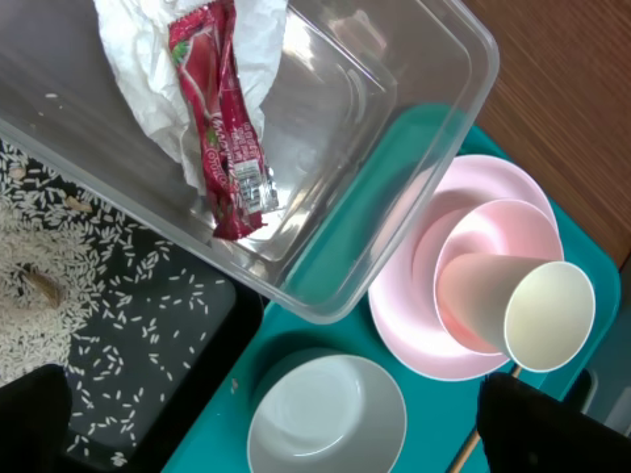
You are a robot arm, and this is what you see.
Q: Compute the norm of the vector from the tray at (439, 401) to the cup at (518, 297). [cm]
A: ~15.4 cm
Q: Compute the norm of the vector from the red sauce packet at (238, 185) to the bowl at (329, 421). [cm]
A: ~20.8 cm
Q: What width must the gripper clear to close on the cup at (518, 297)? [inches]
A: ~2.6 in
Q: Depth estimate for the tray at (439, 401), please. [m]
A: ~0.380 m
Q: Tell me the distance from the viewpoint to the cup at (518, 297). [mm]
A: ~270 mm
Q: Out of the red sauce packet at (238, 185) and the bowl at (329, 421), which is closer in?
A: the red sauce packet
